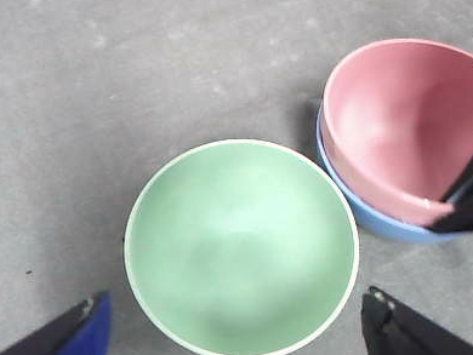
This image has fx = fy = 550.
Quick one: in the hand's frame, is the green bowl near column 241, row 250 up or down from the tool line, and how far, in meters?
0.117 down
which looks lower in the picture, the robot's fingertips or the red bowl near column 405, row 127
the robot's fingertips
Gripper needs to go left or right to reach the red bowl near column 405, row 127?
right
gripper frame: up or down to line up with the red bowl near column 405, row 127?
down
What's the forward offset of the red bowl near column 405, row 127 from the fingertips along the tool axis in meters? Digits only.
0.328
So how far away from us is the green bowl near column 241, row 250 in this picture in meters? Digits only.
0.424
